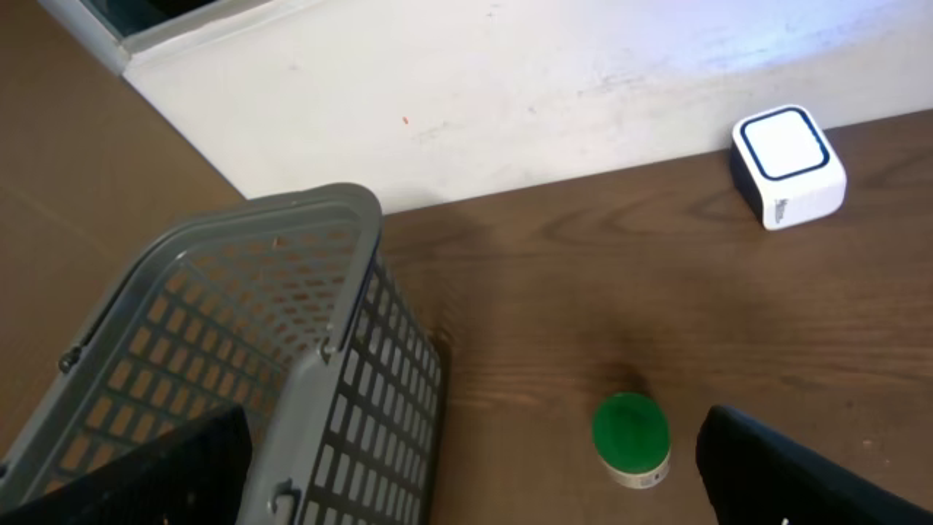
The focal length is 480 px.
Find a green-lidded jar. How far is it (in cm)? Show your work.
Location: (630, 422)
Edges: (594, 440), (669, 440)
Size in pixels = 669 - 594 = 75 px
Physical size ≈ 6.4 cm
Distance = focal length * physical size / size in pixels = 480 * 6.4 / 75 = 41.0 cm
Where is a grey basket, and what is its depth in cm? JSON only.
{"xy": [254, 318], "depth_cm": 57.8}
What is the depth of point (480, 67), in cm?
59.8
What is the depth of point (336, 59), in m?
0.607
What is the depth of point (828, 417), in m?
0.435
